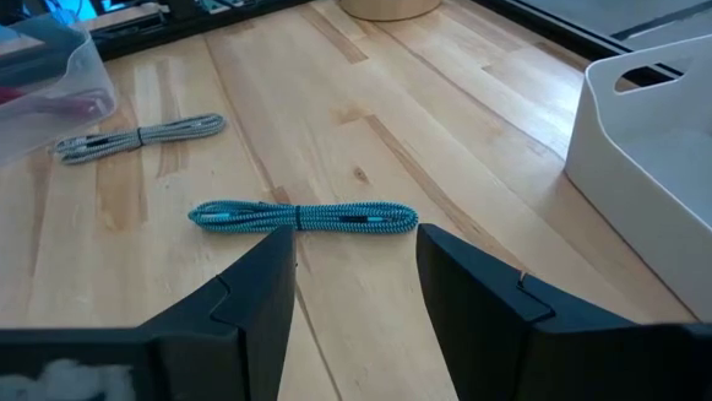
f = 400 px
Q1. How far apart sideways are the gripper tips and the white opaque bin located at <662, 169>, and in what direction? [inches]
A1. Right by 9.5 in.

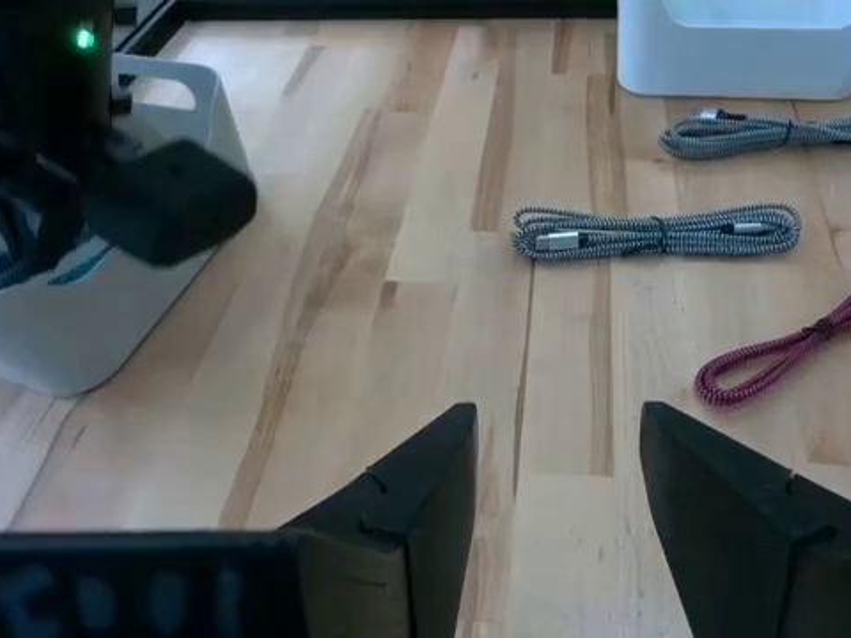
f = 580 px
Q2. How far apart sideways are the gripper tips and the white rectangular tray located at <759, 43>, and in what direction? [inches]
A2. Right by 6.6 in.

